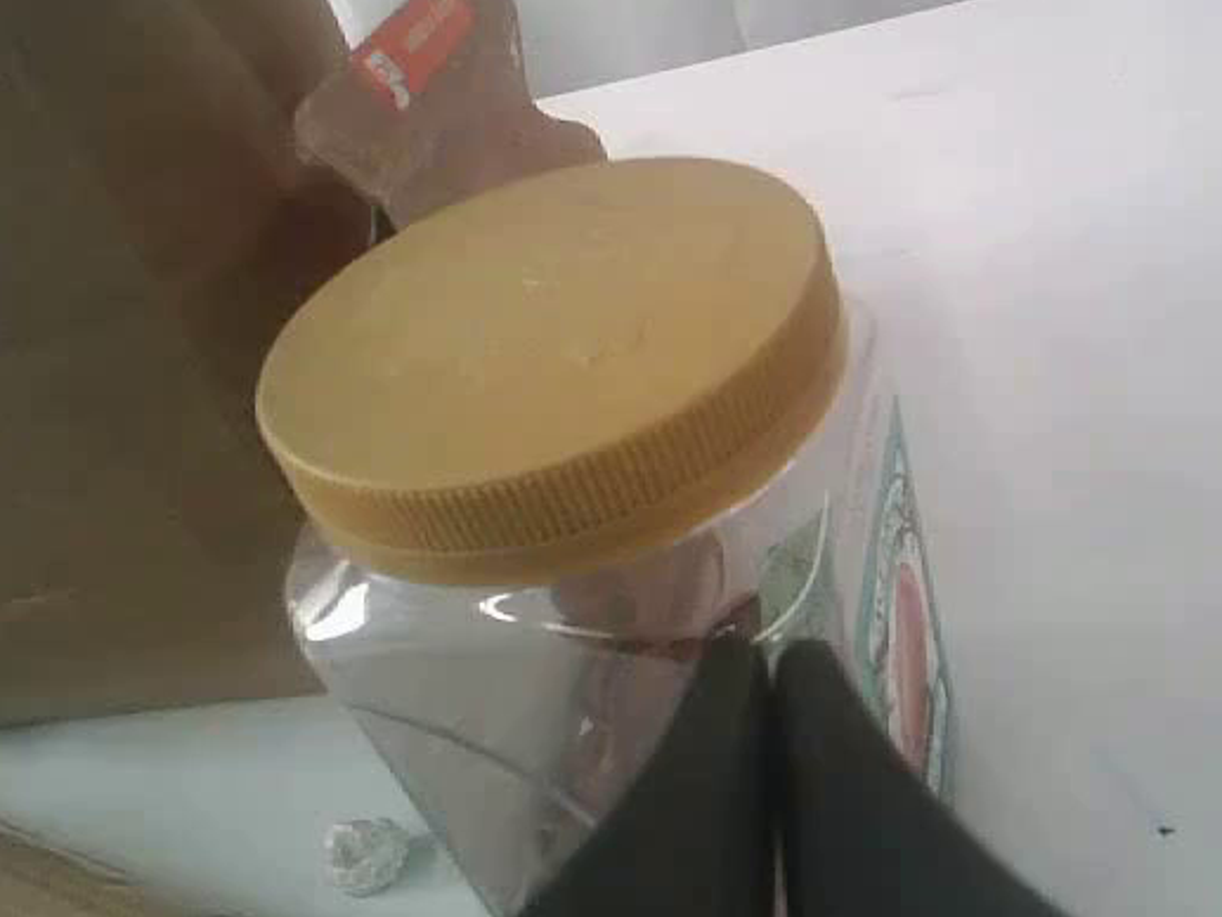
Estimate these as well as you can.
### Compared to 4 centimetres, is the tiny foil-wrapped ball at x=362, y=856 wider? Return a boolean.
False

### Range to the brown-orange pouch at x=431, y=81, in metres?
0.269 metres.

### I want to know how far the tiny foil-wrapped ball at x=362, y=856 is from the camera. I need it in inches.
12.4 inches.

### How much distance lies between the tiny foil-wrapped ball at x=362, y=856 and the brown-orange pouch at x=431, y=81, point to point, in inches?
8.0 inches.

